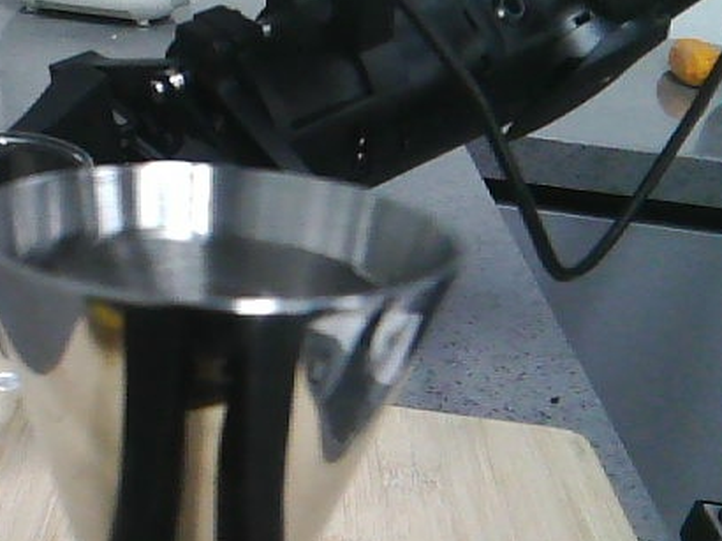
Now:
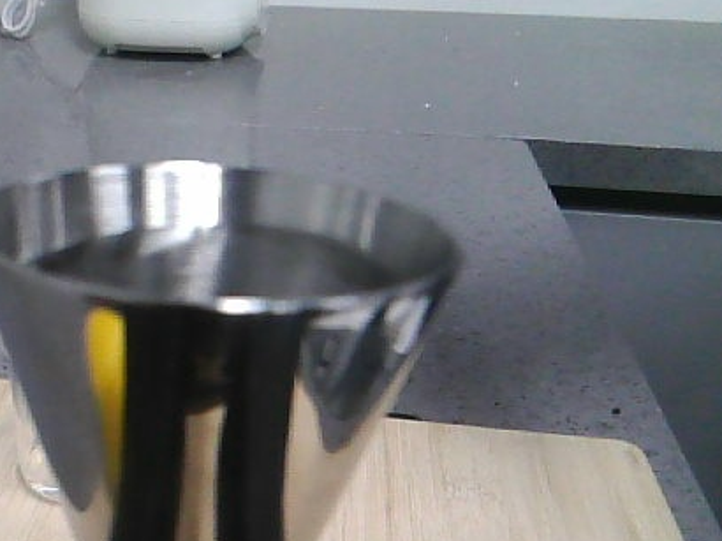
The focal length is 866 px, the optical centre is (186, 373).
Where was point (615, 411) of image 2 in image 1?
[553, 400]
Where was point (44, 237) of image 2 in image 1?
moved
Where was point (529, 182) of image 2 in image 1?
[461, 169]
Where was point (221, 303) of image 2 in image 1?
moved
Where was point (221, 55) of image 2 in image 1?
[148, 22]
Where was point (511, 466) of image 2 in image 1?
[452, 452]
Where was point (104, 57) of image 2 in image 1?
[24, 14]
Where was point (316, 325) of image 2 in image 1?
moved
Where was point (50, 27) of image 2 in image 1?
out of view
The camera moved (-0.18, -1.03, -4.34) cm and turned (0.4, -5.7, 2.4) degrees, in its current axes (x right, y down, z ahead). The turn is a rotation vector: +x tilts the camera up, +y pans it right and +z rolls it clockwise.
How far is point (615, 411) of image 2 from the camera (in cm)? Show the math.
Same point in image 1: (553, 400)
Lens distortion: small
Corrected for the turn = (553, 400) rotated by (-0.4, 5.7, -2.4) degrees = (661, 390)
Parallax in x = 661 - 615 = 46 px
Pixels from centre = 661 - 186 = 475 px
Depth = (focal length · move right - pixels from centre · move ahead) / parallax = (866 · (-0.18) - 475 · (-4.34)) / 46 = (-155.88 - (-2061.5)) / 46 = 1905.62 / 46 = 41.4 cm
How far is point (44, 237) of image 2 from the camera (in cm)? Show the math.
Same point in image 1: it moved, so can't triangulate
Estimated depth ≈ 9.9 cm
